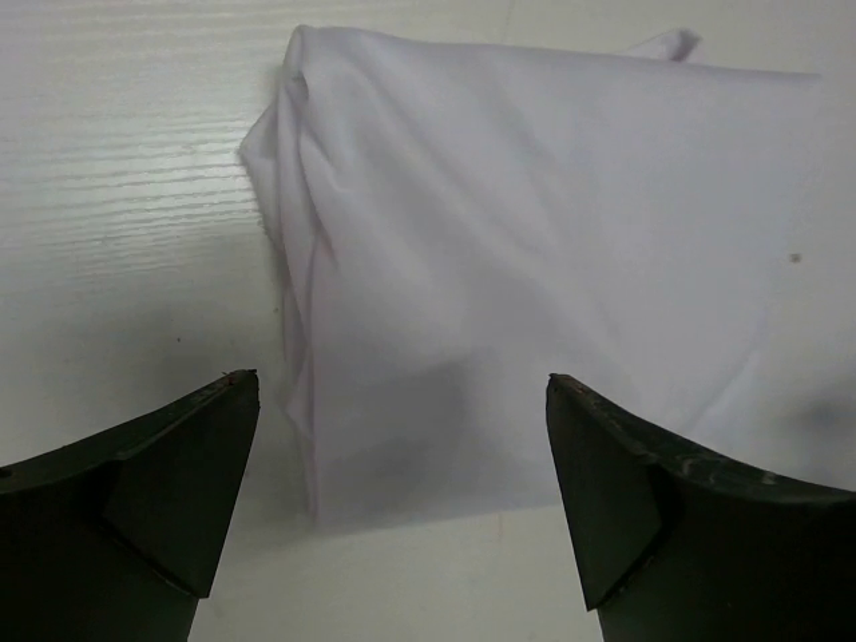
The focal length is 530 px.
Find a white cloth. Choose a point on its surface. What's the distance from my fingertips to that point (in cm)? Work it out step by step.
Where the fingertips would meet: pixel (398, 385), depth ≈ 14.9 cm
White cloth: pixel (459, 288), depth ≈ 21.8 cm
Ahead = object depth - fingertip depth = 21.8 - 14.9 = 6.9 cm
Right of the fingertips ≈ 2.3 cm
Down from the fingertips ≈ -3.2 cm
Total distance = sqrt(ahead^2 + right^2 + down^2) = sqrt(6.9^2 + 2.3^2 + (-3.2)^2) = 7.9 cm
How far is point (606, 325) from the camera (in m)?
0.25
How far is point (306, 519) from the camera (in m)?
0.22
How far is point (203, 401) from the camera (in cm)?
11.8
